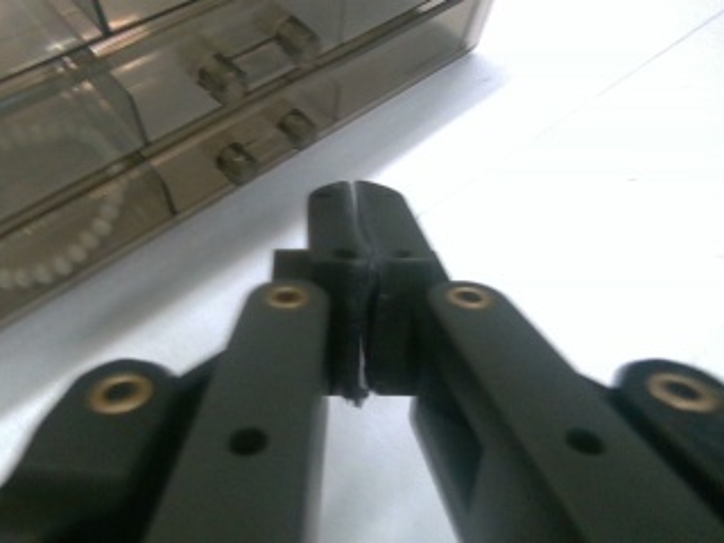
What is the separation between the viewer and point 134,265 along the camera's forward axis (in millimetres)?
152

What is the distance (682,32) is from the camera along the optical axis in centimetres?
24.7

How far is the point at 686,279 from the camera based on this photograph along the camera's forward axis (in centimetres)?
17.9

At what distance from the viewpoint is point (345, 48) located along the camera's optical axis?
16.1 centimetres

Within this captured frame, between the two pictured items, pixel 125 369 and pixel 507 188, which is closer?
pixel 125 369

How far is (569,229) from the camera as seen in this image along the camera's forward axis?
0.600 ft

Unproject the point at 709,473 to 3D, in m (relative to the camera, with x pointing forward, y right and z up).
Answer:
(0.056, 0.037, -0.022)

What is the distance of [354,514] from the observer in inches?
5.07

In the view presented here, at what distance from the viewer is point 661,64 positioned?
9.20 inches

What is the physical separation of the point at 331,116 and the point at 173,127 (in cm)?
6.6

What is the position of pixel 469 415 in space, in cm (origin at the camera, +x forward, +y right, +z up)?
(6.8, 1.4, -2.0)

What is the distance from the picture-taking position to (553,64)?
0.738ft

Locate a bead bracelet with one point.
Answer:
(19,209)

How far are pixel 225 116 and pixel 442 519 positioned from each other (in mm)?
128

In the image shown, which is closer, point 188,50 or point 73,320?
point 188,50

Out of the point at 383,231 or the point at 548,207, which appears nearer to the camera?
the point at 383,231

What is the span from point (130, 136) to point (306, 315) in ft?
0.27

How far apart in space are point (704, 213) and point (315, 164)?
14.6 cm
